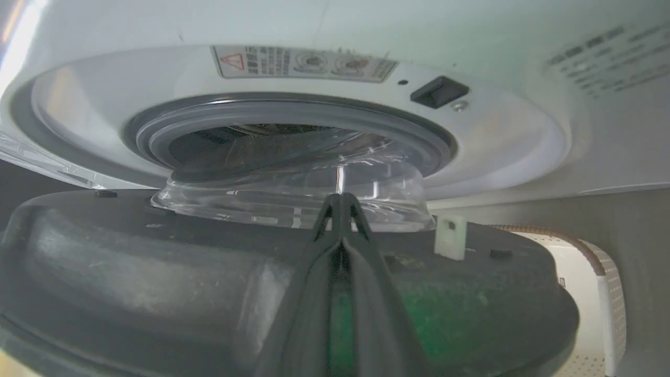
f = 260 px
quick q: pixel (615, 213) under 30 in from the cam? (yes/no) Yes
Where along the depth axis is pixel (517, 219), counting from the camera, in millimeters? 467 mm
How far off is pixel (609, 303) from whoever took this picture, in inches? 10.7 in
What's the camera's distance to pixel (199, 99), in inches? 5.6 in
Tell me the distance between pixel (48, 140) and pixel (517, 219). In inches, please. 25.4 in
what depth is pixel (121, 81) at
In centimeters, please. 12.4 cm
